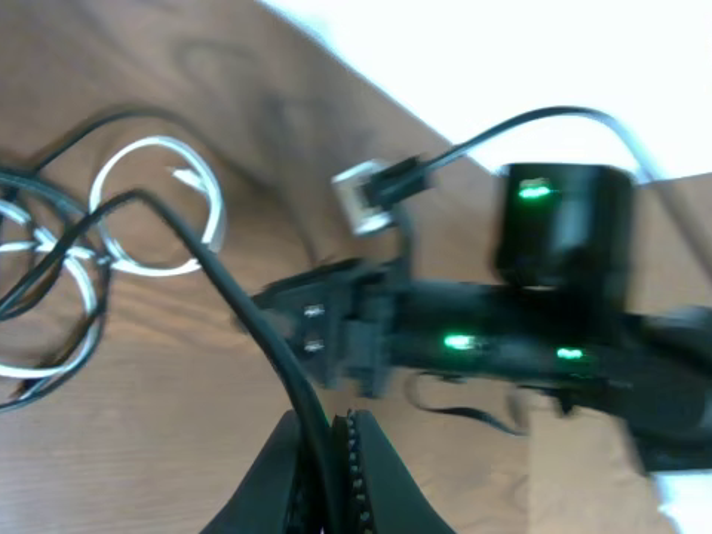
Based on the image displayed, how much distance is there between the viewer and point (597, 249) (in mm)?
239

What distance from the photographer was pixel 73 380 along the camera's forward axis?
324mm

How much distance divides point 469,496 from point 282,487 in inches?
30.32

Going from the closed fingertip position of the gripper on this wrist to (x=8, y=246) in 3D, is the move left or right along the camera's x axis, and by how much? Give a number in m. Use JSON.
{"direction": "left", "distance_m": 0.220}

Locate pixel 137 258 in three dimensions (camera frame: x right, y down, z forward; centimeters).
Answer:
(-17.1, -0.6, 36.5)

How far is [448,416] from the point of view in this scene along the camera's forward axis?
710 millimetres

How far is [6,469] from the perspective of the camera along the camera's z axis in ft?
0.951

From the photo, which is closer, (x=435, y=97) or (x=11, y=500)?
(x=11, y=500)

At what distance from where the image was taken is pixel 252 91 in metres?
0.467

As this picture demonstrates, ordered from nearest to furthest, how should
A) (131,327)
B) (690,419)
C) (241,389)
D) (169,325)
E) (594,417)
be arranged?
(690,419)
(131,327)
(169,325)
(241,389)
(594,417)

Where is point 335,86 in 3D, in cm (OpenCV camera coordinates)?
(-2.4, -21.1, 56.4)

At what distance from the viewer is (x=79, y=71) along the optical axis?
0.341m

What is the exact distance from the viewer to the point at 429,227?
2.303 feet

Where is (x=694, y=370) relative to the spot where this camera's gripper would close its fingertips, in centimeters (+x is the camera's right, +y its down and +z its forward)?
(15.0, 1.0, 11.7)

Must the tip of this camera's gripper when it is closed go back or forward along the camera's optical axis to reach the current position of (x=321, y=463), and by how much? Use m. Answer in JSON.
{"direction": "back", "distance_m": 0.019}

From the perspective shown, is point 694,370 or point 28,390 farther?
point 28,390

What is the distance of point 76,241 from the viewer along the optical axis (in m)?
0.331

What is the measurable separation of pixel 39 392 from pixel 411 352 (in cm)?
24.4

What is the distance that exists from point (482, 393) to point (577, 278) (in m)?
0.595

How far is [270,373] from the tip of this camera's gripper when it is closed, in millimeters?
379

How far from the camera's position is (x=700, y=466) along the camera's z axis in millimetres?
215

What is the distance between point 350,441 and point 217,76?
0.429 meters

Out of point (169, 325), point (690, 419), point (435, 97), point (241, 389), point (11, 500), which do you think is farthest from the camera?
point (435, 97)

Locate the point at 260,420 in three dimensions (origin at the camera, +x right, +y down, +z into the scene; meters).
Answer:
(-0.090, 0.144, 0.447)

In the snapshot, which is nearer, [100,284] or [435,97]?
[100,284]

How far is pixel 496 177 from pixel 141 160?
67.7 centimetres

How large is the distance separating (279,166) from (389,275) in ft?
0.810
